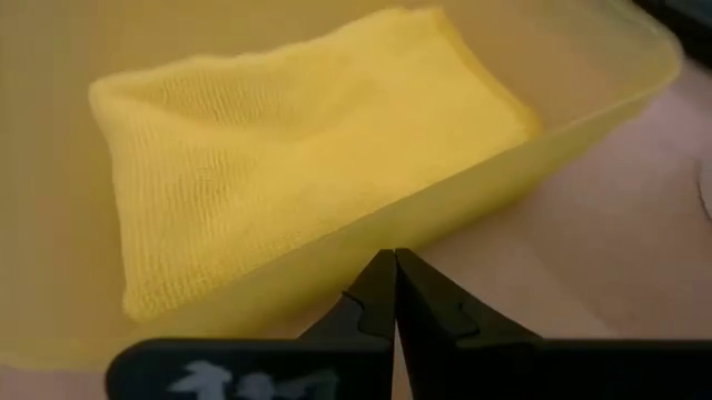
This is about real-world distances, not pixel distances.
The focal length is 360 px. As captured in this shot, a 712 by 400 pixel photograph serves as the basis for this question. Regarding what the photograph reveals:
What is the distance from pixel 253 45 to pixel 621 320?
0.22 m

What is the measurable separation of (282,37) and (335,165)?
3.96 inches

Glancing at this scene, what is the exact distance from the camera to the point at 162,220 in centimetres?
14.8

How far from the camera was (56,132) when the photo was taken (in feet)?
0.57

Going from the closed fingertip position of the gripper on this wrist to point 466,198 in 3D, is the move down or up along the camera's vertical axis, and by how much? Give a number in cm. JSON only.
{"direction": "up", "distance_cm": 2.0}

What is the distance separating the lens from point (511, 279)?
0.463 feet

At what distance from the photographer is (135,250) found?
143 mm

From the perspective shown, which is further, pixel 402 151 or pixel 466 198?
pixel 402 151

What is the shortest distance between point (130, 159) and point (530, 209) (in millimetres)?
176

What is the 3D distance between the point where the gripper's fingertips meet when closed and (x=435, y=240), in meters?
0.05

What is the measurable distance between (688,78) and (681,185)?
75mm

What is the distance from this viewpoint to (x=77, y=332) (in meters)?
0.14

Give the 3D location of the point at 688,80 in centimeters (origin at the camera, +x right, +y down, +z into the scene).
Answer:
(17.9, -6.5, 19.4)

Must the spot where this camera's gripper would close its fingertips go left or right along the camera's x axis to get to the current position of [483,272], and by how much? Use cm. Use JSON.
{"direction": "right", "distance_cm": 3.9}

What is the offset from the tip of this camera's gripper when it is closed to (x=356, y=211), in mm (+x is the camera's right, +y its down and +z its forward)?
(-11, -14, 42)

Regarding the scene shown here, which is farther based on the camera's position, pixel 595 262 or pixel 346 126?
pixel 346 126

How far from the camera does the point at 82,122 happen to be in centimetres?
17.9

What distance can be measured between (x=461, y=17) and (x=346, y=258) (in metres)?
0.17

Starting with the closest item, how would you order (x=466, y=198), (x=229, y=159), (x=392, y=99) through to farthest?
(x=466, y=198) < (x=229, y=159) < (x=392, y=99)

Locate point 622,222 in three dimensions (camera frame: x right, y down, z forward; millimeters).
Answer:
(114, 9, 154)

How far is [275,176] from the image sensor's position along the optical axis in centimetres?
16.1

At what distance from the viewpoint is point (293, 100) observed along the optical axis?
0.18 meters

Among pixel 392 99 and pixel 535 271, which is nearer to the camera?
pixel 535 271

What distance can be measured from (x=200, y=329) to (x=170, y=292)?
1.9cm

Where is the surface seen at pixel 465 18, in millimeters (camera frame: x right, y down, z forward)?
(66, -112, 219)

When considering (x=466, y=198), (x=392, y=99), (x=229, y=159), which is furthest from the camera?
(x=392, y=99)

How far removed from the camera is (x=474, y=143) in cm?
17.2
